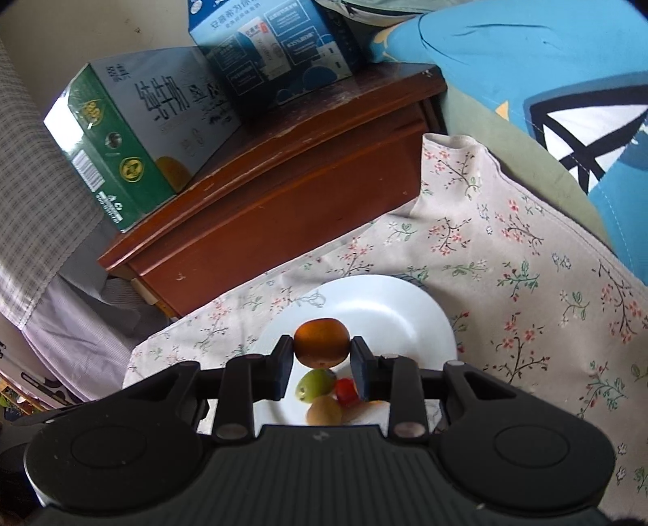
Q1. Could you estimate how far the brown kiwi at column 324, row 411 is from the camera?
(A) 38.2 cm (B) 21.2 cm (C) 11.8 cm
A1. B

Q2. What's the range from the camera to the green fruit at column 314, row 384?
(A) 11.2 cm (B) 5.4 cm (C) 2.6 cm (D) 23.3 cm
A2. D

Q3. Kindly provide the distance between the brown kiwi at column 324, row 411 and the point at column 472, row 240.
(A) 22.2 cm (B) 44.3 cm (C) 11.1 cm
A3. A

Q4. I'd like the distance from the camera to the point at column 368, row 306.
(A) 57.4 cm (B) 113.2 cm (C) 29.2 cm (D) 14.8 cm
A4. C

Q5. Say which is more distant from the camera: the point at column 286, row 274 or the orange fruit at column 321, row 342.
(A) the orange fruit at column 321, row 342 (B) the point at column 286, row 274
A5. B

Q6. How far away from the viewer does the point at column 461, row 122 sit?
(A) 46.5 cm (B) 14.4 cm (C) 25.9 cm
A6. C

